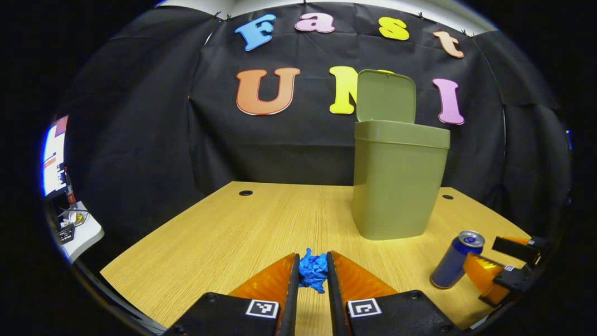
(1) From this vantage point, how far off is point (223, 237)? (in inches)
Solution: approx. 12.7 inches
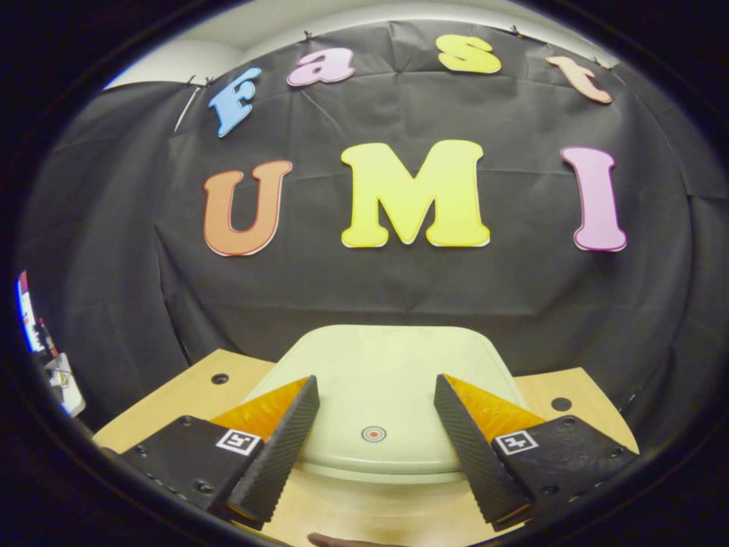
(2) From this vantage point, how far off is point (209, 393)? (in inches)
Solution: approx. 18.6 inches
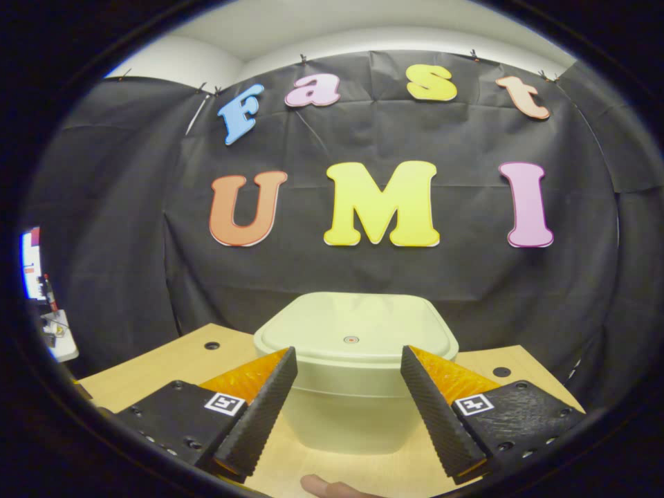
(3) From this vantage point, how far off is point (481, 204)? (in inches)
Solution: approx. 20.6 inches
